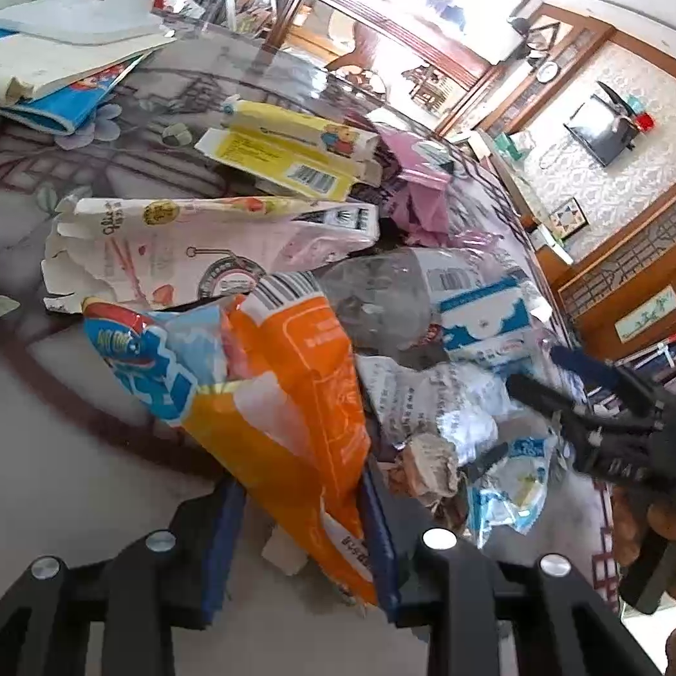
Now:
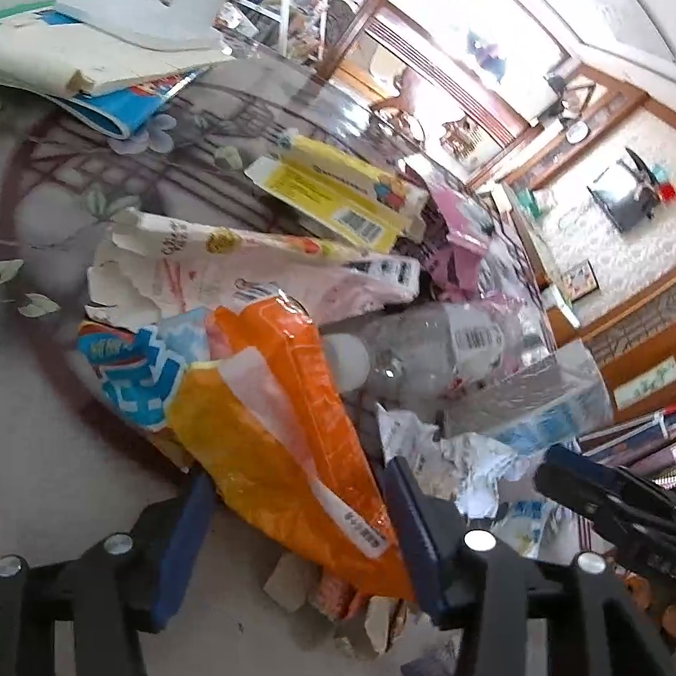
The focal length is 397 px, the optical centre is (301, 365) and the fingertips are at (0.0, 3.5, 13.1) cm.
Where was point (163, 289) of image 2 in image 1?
[115, 269]
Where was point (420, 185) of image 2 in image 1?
[369, 129]
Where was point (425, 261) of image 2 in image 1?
[384, 204]
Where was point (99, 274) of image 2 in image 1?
[53, 265]
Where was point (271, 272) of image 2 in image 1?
[220, 235]
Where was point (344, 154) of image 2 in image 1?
[294, 113]
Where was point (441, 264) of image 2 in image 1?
[400, 205]
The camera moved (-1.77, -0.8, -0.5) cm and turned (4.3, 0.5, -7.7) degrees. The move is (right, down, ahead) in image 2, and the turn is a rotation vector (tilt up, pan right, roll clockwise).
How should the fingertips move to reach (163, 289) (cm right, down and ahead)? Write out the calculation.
Same point in image 1: (115, 269)
Lens distortion: too large to triangulate
Depth ≈ 17.3 cm
Right of the camera ≈ -6.4 cm
Down from the camera ≈ -3.5 cm
From the fingertips = (right, down, depth) − fingertips = (-6.4, -3.5, 17.3) − (0.0, 3.5, 13.1) = (-6.4, -7.0, 4.2) cm
Between the fingers? no
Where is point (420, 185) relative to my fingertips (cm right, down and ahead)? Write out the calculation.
Same point in image 1: (369, 129)
Lens distortion: large, but it mostly cancels out here
Corrected for the turn = (369, 129) rotated by (-4.3, -0.5, 7.7) degrees = (391, 178)
Shift in x = 391 − 420 = -29 px
Pixels from centre = 391 − 301 = 90 px
Depth = (focal length × move right − pixels from centre × move ahead) / shift = (397 × (-1.77) − 90 × (-0.5)) / (-29) = (-702.69 − (-45)) / (-29) = -657.69 / (-29) = 22.7 cm
Right of the camera ≈ 7.6 cm
Down from the camera ≈ -11.5 cm
From the fingertips = (right, down, depth) − fingertips = (7.6, -11.5, 22.7) − (0.0, 3.5, 13.1) = (7.6, -15.0, 9.6) cm
Between the fingers? no
